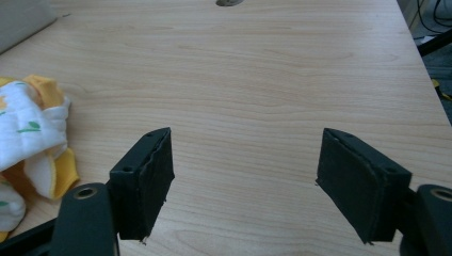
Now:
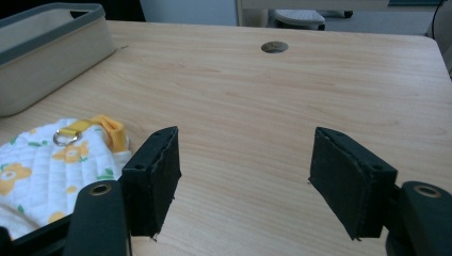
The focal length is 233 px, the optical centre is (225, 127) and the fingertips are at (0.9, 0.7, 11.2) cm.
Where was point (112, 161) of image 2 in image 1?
[38, 114]
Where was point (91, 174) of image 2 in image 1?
[9, 128]
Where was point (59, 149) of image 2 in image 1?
out of view
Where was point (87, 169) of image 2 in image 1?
[5, 122]
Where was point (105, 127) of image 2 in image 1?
[32, 83]
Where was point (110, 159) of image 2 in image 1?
[35, 112]
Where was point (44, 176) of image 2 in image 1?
out of view
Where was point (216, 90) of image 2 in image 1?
[168, 45]
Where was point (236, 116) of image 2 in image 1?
[189, 67]
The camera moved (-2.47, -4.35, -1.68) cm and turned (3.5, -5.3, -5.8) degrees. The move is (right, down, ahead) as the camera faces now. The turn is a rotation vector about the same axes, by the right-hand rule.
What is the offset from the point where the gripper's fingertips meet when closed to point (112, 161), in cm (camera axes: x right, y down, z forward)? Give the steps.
In image 1: (38, 114)
Lens distortion: small
Corrected for the turn = (38, 114) rotated by (-3.5, 5.3, 5.8) degrees = (73, 112)
Disparity in y = 112 - 161 = -49 px
Pixels from centre = 112 - 127 = -15 px
Depth = (focal length * move down - pixels from centre * move ahead) / disparity = (233 * (-4.35) - (-15) * (-1.68)) / (-49) = (-1013.55 - 25.2) / (-49) = -1038.75 / (-49) = 21.2 cm
Right of the camera = (x - centre x) * depth / focal length = (112 - 225) * 21.2 / 233 = -10.3 cm
Down from the camera = (y - centre y) * depth / focal length = (161 - 127) * 21.2 / 233 = 3.1 cm
Offset = (right, down, depth) - fingertips = (-10.3, 3.1, 21.2) - (0.9, 0.7, 11.2) = (-11.2, 2.4, 10.0) cm
If I closed now, would that point be between the fingertips? no
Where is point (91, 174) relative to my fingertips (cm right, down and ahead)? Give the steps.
In image 1: (9, 128)
Lens distortion: small
Corrected for the turn = (9, 128) rotated by (-3.5, 5.3, 5.8) degrees = (46, 122)
Disparity in y = 122 - 174 = -52 px
Pixels from centre = 122 - 127 = -5 px
Depth = (focal length * move down - pixels from centre * move ahead) / disparity = (233 * (-4.35) - (-5) * (-1.68)) / (-52) = (-1013.55 - 8.4) / (-52) = -1021.95 / (-52) = 19.7 cm
Right of the camera = (x - centre x) * depth / focal length = (91 - 225) * 19.7 / 233 = -11.3 cm
Down from the camera = (y - centre y) * depth / focal length = (174 - 127) * 19.7 / 233 = 4.0 cm
Offset = (right, down, depth) - fingertips = (-11.3, 4.0, 19.7) - (0.9, 0.7, 11.2) = (-12.2, 3.3, 8.5) cm
If I closed now, would that point be between the fingertips? no
